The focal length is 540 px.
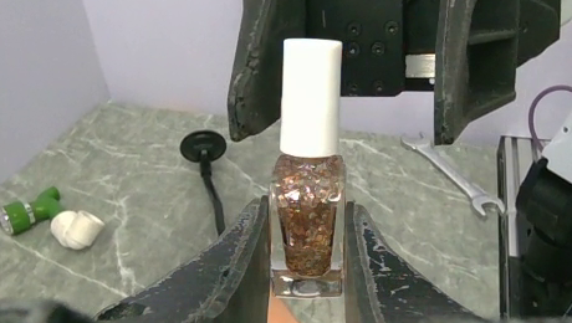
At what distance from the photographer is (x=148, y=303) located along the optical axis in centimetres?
8.2

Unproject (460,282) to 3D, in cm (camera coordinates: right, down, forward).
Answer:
(20.2, 14.0, 60.7)

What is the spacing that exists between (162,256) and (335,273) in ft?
1.83

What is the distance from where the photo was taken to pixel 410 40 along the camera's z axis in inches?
8.29

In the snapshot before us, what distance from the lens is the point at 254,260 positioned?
0.11 metres

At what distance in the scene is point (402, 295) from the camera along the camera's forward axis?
0.09 meters

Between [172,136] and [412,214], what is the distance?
421 mm

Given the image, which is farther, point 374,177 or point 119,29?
point 119,29

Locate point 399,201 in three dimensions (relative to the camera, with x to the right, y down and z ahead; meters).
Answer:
(0.157, 0.055, 0.730)

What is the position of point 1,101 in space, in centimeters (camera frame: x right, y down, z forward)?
(-40.3, -8.7, 79.9)

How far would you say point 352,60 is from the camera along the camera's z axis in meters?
0.21

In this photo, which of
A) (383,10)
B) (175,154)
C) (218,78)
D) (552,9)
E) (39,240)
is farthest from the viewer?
(218,78)

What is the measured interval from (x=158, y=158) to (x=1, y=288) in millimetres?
285

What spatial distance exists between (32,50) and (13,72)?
1.95 inches

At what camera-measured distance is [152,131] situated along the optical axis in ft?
3.01

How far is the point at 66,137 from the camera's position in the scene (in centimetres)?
91.8

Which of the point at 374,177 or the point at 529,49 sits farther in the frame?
the point at 374,177

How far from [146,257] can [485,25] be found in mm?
569

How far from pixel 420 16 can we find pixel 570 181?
1.242ft

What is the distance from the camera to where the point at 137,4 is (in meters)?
0.90

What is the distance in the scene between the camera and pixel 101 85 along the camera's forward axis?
1005 millimetres

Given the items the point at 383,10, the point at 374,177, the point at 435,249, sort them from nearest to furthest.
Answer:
the point at 383,10, the point at 435,249, the point at 374,177

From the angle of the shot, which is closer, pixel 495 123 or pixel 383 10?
pixel 383 10
